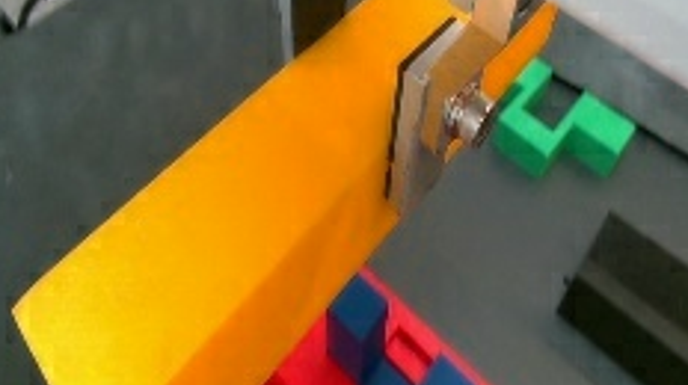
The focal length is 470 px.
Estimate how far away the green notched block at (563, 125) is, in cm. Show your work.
True size ≈ 10.1 cm
Edges: (531, 175), (585, 94)
Size in pixels = √((585 - 531)² + (175 - 94)²) = 97 px
Depth = focal length · true size / size in pixels = 470 · 10.1 / 97 = 48.9 cm
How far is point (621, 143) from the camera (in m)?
0.487
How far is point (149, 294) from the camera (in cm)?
11.0
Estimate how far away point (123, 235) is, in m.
0.118
